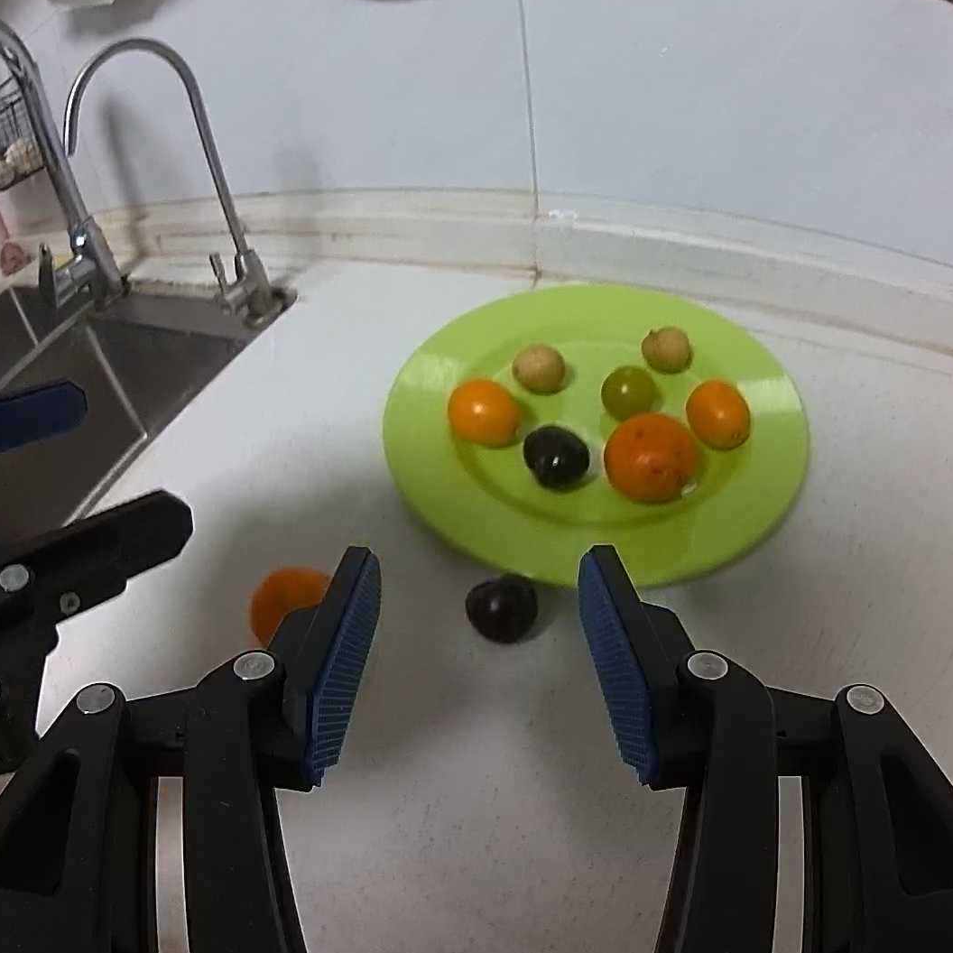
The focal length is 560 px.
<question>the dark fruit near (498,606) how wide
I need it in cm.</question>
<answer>2.7 cm.</answer>
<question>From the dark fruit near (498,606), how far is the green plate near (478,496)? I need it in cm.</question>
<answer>6.3 cm.</answer>
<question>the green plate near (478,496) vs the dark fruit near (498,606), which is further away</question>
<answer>The green plate.</answer>
